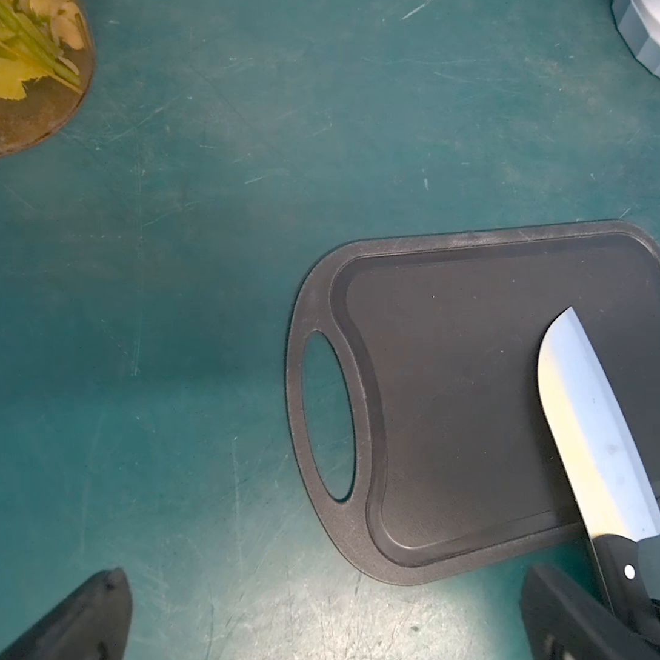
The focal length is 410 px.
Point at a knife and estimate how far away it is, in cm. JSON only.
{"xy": [588, 424], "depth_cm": 26.2}
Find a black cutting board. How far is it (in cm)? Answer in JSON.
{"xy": [434, 313], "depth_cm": 27.1}
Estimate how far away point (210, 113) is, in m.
0.262
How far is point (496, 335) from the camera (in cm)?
27.7
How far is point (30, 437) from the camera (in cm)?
21.4
